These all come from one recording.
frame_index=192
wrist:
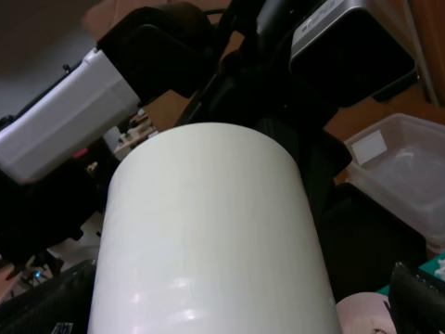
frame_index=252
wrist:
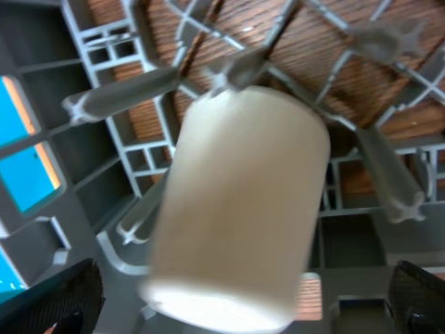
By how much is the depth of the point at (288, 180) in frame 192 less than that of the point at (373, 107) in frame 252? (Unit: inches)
2.5
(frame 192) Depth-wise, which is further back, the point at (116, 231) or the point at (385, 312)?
point at (385, 312)
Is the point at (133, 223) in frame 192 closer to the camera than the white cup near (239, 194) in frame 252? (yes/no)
yes
